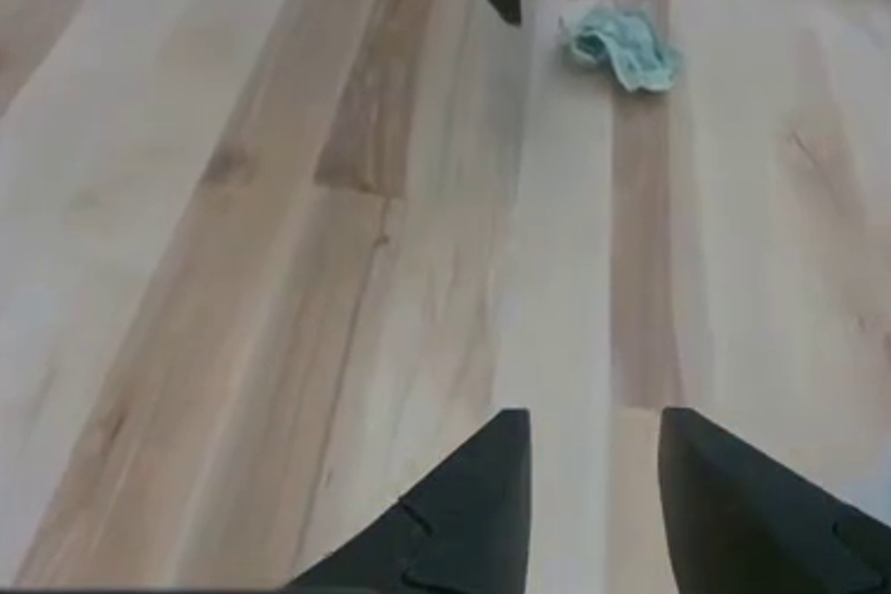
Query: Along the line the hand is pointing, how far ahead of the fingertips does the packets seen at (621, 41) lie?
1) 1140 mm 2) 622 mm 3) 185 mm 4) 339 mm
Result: 4
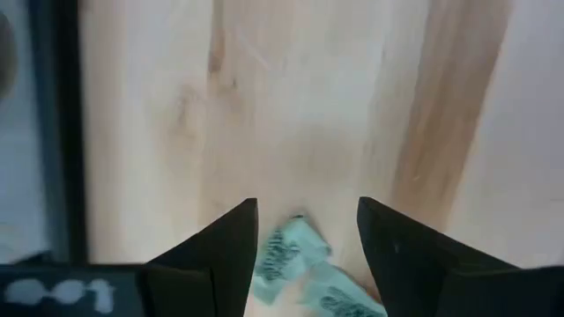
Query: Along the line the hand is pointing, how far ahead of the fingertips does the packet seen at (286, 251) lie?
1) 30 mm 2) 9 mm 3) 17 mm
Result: 1
